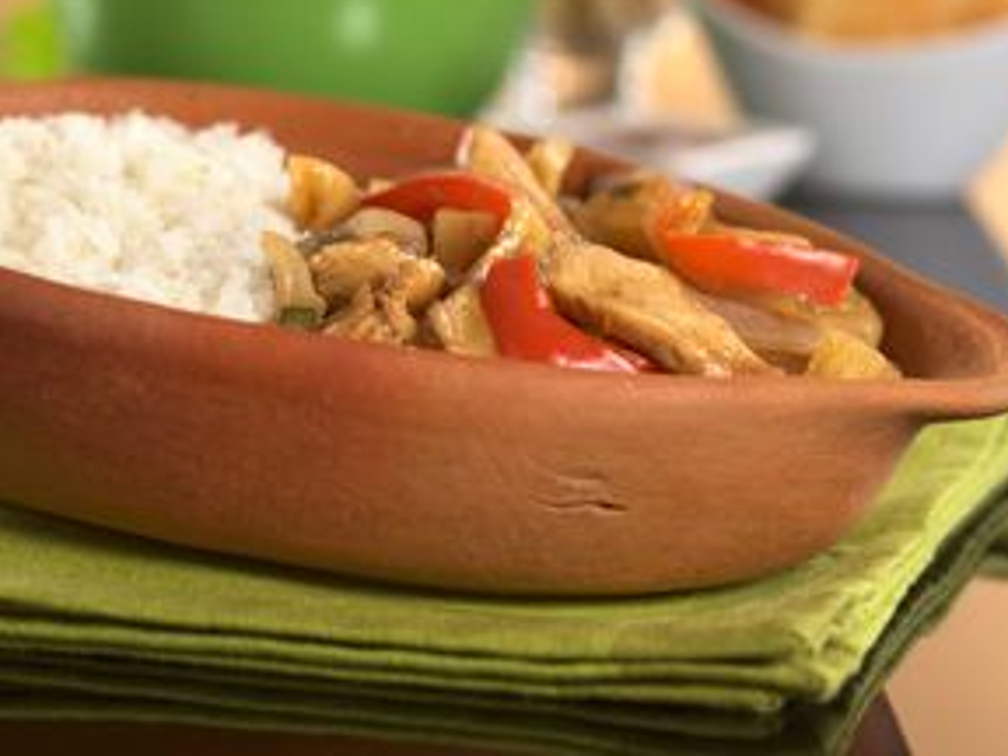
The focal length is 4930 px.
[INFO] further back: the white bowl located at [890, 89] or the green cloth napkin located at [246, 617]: the white bowl
